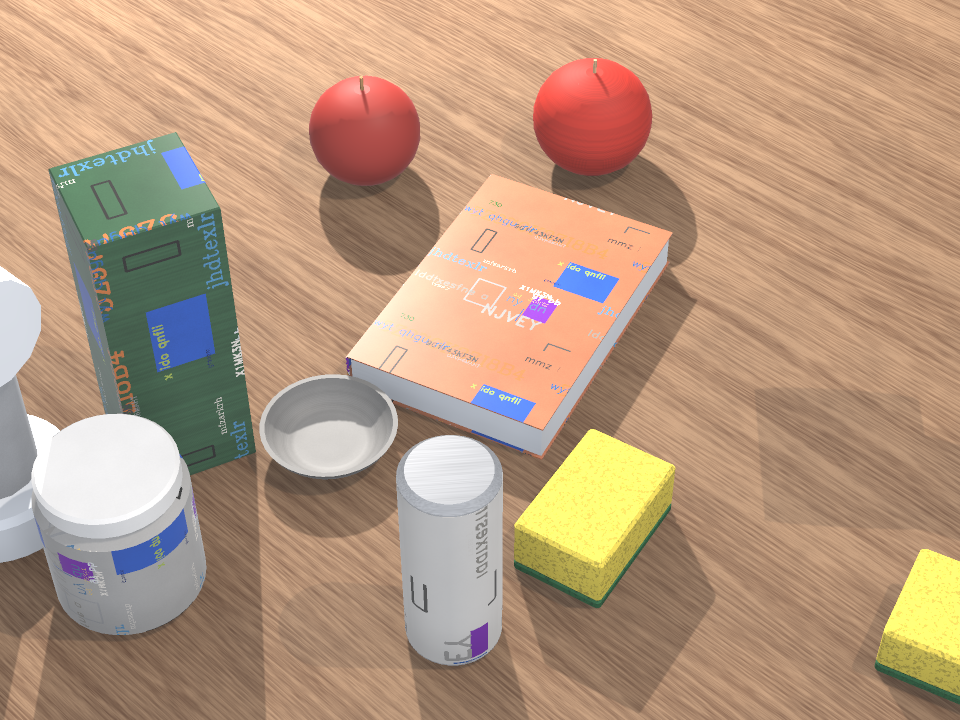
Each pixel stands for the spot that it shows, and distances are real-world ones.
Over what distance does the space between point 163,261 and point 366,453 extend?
0.192 m

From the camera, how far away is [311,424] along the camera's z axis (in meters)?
1.070

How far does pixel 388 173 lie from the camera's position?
1.204 m

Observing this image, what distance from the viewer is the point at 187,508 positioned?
3.065 ft

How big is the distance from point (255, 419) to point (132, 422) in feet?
0.470

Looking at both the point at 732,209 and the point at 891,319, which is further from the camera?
the point at 732,209

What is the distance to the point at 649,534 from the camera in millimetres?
1007

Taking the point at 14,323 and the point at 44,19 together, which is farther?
the point at 44,19

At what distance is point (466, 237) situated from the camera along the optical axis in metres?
1.154

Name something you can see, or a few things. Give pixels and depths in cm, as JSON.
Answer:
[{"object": "can", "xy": [451, 548], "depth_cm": 87.5}, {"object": "jar", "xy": [118, 524], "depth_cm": 90.0}]

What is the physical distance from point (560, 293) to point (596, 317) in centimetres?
3.1

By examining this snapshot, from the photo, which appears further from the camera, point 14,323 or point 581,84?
point 581,84

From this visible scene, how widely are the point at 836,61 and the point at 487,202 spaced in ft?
1.077

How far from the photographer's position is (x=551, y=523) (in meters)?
0.970

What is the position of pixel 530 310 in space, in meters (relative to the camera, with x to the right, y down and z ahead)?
(0.032, -0.031, 1.105)

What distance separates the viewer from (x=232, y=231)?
3.937ft

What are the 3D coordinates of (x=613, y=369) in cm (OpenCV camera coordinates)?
(8.4, 0.6, 110.6)

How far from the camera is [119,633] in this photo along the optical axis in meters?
0.958
